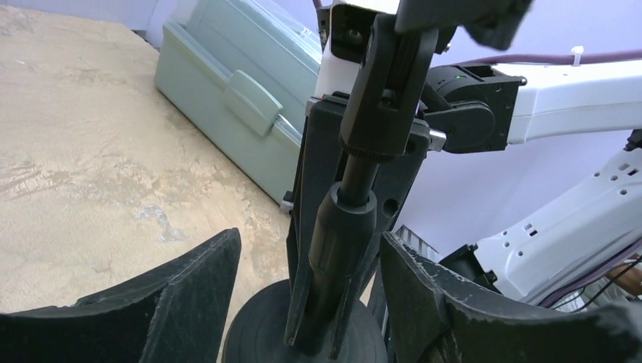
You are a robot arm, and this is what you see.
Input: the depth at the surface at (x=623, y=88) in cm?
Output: Estimated at 25.5 cm.
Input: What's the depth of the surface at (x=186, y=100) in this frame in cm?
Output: The surface at (x=186, y=100) sits about 52.7 cm away.
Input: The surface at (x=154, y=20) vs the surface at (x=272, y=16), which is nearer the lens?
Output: Pretty sure it's the surface at (x=272, y=16).
